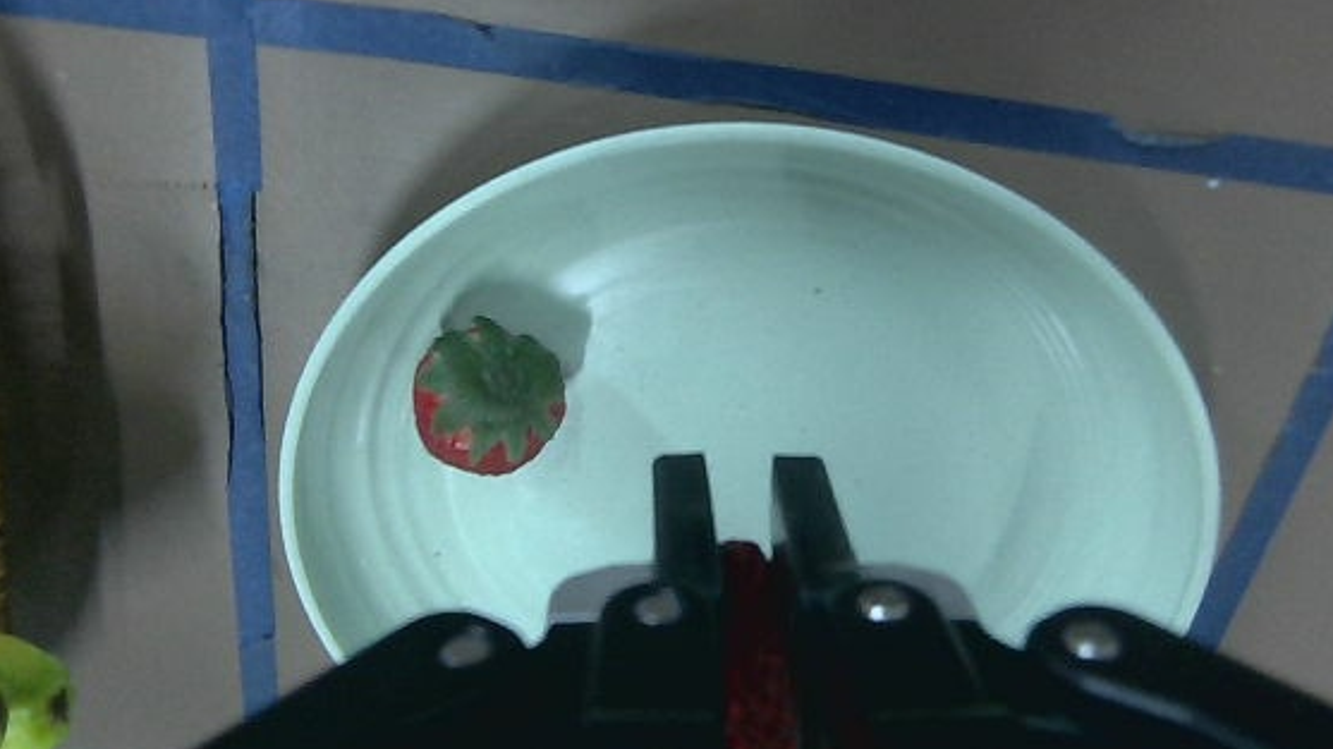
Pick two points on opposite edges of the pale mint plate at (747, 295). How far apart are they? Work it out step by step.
True span ≈ 17.5 cm
Edges: (294, 398), (1191, 373)
Span in pixels = √((1191 − 294)² + (398 − 373)²) = 897 px
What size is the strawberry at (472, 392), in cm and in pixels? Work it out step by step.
True span ≈ 3.0 cm
Edges: (420, 366), (553, 432)
Span in pixels = √((553 − 420)² + (432 − 366)²) = 148 px
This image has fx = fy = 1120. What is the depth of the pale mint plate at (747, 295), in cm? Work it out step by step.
Depth = focal length × true span / span in pixels = 1120 × 17.5 / 897 = 21.9 cm
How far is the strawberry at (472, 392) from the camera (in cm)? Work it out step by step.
Depth = focal length × true span / span in pixels = 1120 × 3.0 / 148 = 22.7 cm
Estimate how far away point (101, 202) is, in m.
0.24
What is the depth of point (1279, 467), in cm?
25.2
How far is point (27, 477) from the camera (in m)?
0.27
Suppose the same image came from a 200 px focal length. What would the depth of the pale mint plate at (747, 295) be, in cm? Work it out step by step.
Depth = focal length × true span / span in pixels = 200 × 17.5 / 897 = 3.9 cm
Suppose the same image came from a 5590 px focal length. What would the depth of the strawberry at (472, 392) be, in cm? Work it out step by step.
Depth = focal length × true span / span in pixels = 5590 × 3.0 / 148 = 113.3 cm
